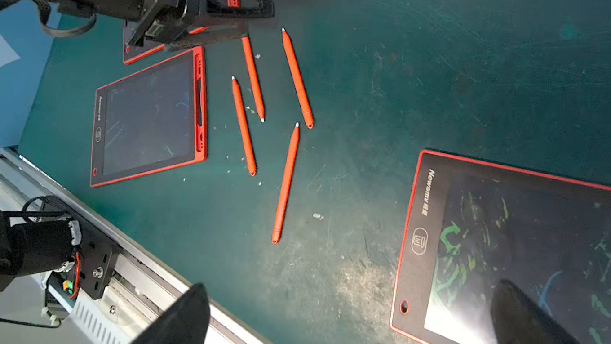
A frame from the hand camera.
Prompt: How far away from the fingertips is the tablet at column 150, row 135? (Unit: cm)
Response: around 41.9 cm

Prompt: In the hand cam, gripper up or down to aim squarely at the stylus at column 287, row 41?
Response: up

Prompt: Side of the stylus at column 287, row 41 with respect to the end effector: left or right?
Response: left

